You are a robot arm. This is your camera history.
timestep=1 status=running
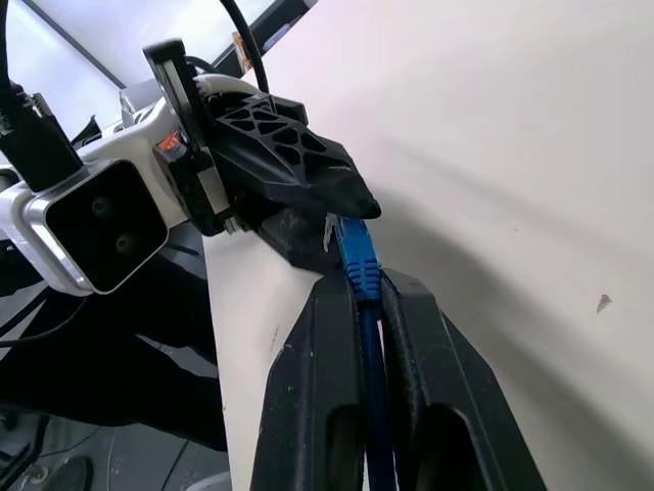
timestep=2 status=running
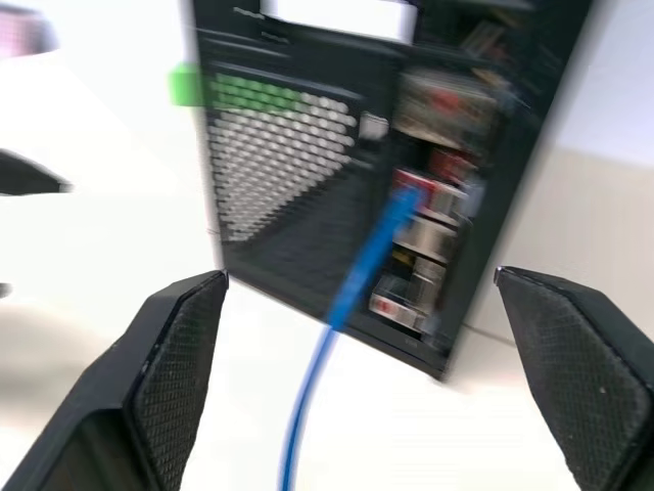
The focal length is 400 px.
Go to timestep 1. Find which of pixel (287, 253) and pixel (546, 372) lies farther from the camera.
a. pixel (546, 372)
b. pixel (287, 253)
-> b. pixel (287, 253)
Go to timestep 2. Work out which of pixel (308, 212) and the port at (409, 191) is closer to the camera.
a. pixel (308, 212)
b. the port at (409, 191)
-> b. the port at (409, 191)
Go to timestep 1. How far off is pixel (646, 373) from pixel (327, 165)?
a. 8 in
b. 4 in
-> b. 4 in
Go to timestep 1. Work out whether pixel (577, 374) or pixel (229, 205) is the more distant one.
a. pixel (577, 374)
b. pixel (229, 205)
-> b. pixel (229, 205)
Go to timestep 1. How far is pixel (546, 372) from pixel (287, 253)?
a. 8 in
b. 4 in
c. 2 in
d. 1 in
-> b. 4 in
